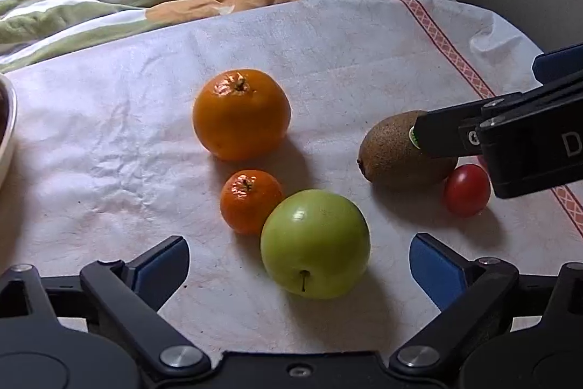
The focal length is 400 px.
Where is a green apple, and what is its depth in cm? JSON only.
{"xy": [315, 243], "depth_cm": 17.7}
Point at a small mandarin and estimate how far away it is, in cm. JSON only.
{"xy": [251, 201], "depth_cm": 20.9}
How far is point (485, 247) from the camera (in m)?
0.226
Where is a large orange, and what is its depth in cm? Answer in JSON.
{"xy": [240, 115], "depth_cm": 23.1}
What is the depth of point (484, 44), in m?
0.344
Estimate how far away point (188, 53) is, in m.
0.332
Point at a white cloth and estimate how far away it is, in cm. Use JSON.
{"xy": [134, 153], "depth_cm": 26.0}
